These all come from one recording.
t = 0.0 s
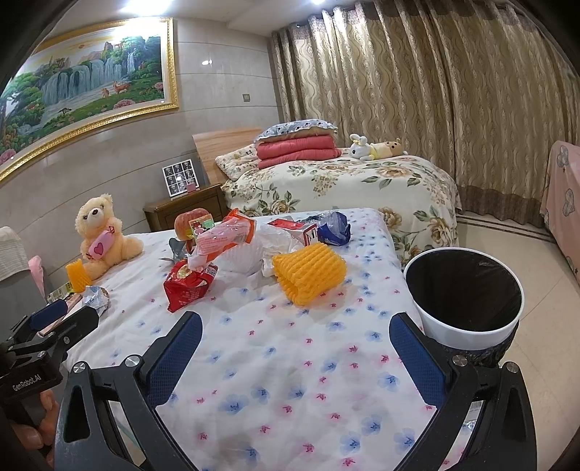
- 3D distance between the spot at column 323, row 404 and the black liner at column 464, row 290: 0.34m
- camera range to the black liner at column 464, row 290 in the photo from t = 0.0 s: 0.32m
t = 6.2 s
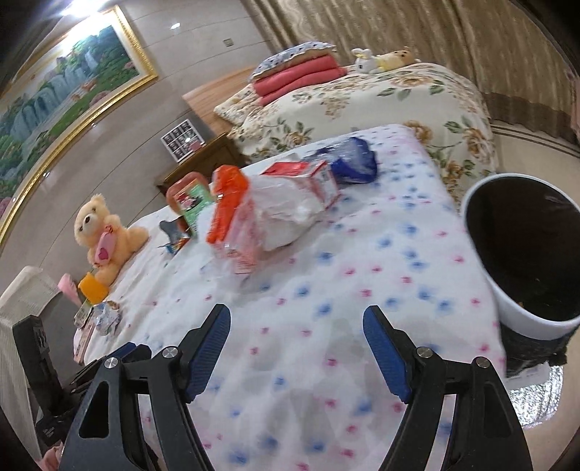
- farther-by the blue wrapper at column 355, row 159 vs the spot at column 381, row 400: 0.12m
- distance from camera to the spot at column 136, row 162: 1.22m
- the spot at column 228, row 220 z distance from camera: 0.19m
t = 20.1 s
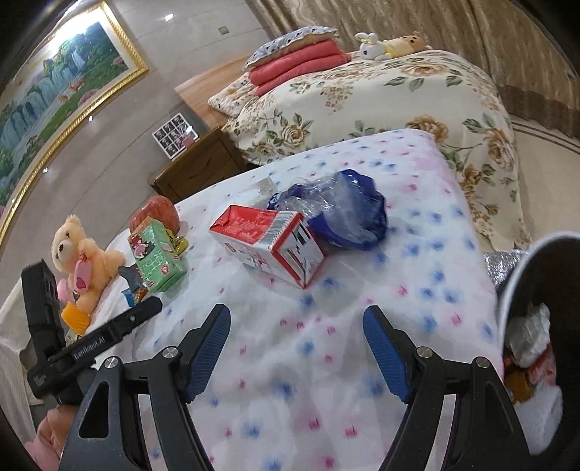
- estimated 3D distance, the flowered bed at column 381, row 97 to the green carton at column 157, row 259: 0.78m
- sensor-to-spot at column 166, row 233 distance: 0.26m
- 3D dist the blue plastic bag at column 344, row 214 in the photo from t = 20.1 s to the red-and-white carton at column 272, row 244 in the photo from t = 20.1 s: 0.05m
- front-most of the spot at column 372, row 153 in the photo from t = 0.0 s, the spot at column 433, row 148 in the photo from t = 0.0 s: the spot at column 372, row 153 in the photo from t = 0.0 s
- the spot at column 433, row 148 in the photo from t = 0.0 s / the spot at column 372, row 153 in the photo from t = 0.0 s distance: 0.77m
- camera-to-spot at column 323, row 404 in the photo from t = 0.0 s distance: 0.14m
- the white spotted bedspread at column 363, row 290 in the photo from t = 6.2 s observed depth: 0.16m
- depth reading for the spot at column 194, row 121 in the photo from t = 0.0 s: 1.56m
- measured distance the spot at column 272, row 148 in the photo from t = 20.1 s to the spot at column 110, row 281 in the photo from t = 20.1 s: 0.99m
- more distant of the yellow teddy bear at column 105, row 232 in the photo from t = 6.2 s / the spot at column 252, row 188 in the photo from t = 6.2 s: the yellow teddy bear at column 105, row 232 in the photo from t = 6.2 s
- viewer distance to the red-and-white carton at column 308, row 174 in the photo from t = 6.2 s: 0.21m
